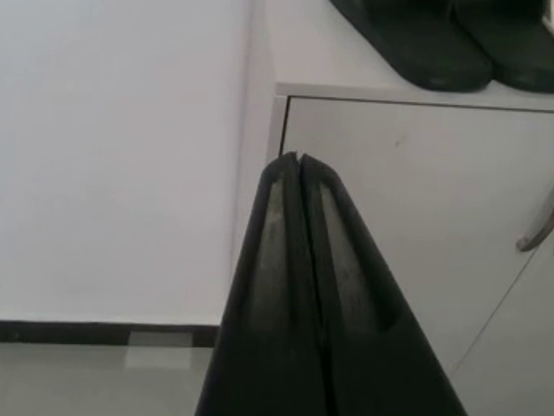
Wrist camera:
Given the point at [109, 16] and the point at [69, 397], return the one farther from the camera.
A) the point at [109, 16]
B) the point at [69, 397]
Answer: B)
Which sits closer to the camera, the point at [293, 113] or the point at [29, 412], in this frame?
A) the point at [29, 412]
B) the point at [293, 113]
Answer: B)
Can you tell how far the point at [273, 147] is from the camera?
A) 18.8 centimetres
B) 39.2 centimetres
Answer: B)
